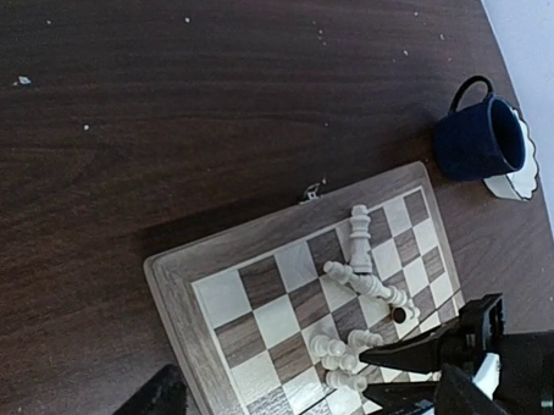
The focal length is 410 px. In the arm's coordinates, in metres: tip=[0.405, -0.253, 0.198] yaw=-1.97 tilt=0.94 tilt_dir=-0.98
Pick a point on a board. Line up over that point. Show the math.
Board: at (243, 295)
Spot straight below the gripper: (138, 331)
Offset right in the picture ~ 0.064 m
Offset up in the picture ~ 0.028 m
Picture right, in the arm's axes = (cos(yaw), sin(yaw)) = (cos(-1.97), sin(-1.97)) = (-0.389, -0.921)
Picture up, in the arm's axes = (-sin(yaw), cos(yaw)) = (0.921, -0.389)
Move = offset right * picture right + offset up * picture up = 0.064 * (-0.389, -0.921) + 0.028 * (0.921, -0.389) = (0.001, -0.070) m
New position = tip + move = (0.405, -0.253) + (0.001, -0.070) = (0.406, -0.323) m
Distance to move = sqrt(0.001**2 + (-0.070)**2) = 0.070 m
Lined up before the move (within 0.02 m)? 0.070 >= 0.02, so no
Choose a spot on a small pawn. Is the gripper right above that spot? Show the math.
Small pawn: at (322, 347)
Spot straight below the gripper: (138, 331)
Offset right in the picture ~ 0.128 m
Offset up in the picture ~ -0.008 m
Picture right, in the arm's axes = (cos(yaw), sin(yaw)) = (cos(-1.97), sin(-1.97)) = (-0.389, -0.921)
Picture up, in the arm's axes = (-sin(yaw), cos(yaw)) = (0.921, -0.389)
Move = offset right * picture right + offset up * picture up = 0.128 * (-0.389, -0.921) + (-0.008) * (0.921, -0.389) = (-0.057, -0.115) m
New position = tip + move = (0.405, -0.253) + (-0.057, -0.115) = (0.348, -0.368) m
Distance to move = sqrt((-0.057)**2 + (-0.115)**2) = 0.128 m
Lined up (within 0.02 m)? 0.128 >= 0.02, so no
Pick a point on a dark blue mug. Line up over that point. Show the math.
Dark blue mug: at (480, 139)
Spot straight below the gripper: (138, 331)
Offset right in the picture ~ 0.310 m
Offset up in the picture ~ 0.189 m
Picture right, in the arm's axes = (cos(yaw), sin(yaw)) = (cos(-1.97), sin(-1.97)) = (-0.389, -0.921)
Picture up, in the arm's axes = (-sin(yaw), cos(yaw)) = (0.921, -0.389)
Move = offset right * picture right + offset up * picture up = 0.310 * (-0.389, -0.921) + 0.189 * (0.921, -0.389) = (0.053, -0.359) m
New position = tip + move = (0.405, -0.253) + (0.053, -0.359) = (0.458, -0.612) m
Distance to move = sqrt(0.053**2 + (-0.359)**2) = 0.363 m
Lined up before the move (within 0.02 m)? 0.363 >= 0.02, so no
